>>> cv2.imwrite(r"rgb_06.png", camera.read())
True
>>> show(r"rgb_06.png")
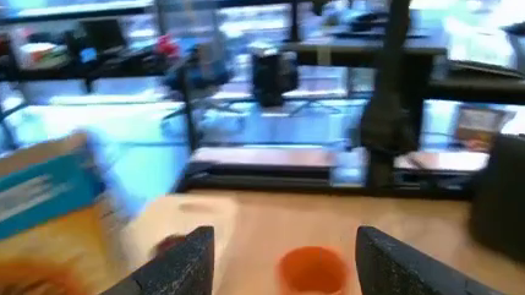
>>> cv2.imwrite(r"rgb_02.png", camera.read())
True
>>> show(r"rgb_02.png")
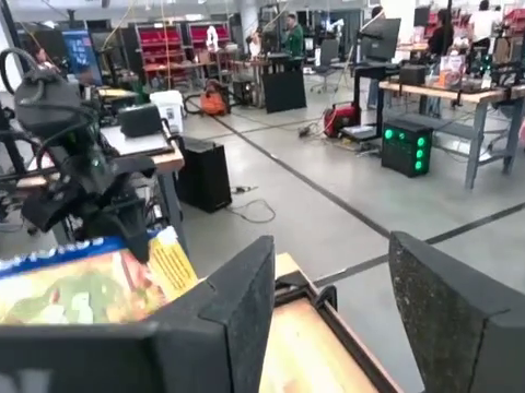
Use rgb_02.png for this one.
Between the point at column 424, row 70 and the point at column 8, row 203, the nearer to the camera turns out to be the point at column 8, row 203.
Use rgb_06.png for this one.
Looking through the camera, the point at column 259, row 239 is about 62.2 cm away.
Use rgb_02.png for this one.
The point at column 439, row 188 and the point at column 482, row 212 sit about 57.5 cm from each other.
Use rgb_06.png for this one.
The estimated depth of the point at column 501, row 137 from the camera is 50.7 cm.
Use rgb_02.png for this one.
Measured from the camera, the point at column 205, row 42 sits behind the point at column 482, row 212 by 286.0 cm.
